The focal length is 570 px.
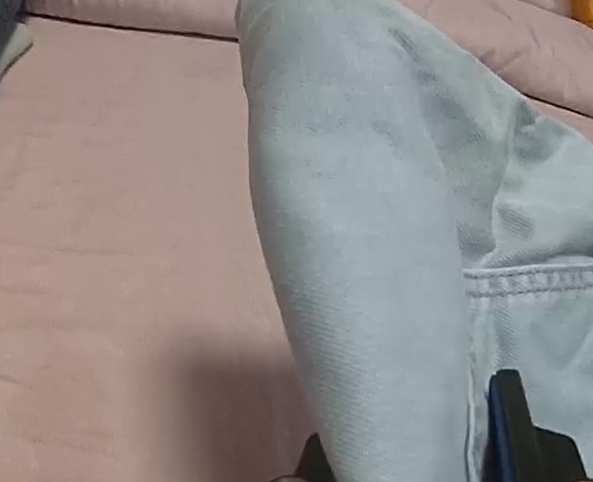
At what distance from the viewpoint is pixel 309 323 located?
0.320 feet

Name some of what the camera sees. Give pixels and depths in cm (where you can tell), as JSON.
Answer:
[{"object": "back pocket", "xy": [572, 324], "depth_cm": 13.0}, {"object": "light blue pants", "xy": [453, 233]}]

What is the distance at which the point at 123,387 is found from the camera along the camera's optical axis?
0.932ft

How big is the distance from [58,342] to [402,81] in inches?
10.00

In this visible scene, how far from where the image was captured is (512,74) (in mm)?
639

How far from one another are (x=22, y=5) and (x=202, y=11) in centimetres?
19.8

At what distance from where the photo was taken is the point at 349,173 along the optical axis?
105mm

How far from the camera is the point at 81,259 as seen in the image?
0.341 meters

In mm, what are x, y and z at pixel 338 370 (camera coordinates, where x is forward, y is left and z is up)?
(93, -7, -22)

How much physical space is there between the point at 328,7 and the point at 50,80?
0.442 meters

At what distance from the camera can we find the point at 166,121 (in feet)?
1.521

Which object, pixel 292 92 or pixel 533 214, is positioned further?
pixel 533 214

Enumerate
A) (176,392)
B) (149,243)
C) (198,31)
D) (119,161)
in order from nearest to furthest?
(176,392), (149,243), (119,161), (198,31)

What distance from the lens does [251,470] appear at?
0.265 metres

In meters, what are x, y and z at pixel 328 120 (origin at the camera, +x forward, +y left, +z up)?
(0.108, -0.006, 0.023)

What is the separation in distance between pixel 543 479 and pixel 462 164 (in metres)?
0.073

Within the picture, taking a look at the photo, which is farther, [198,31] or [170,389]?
[198,31]

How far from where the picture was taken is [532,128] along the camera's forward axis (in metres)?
0.137
